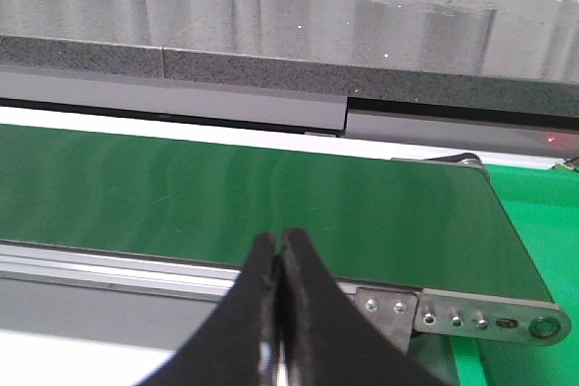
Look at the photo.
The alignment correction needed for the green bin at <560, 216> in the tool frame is 26 cm right and 17 cm down.
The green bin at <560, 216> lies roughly 44 cm from the fingertips.
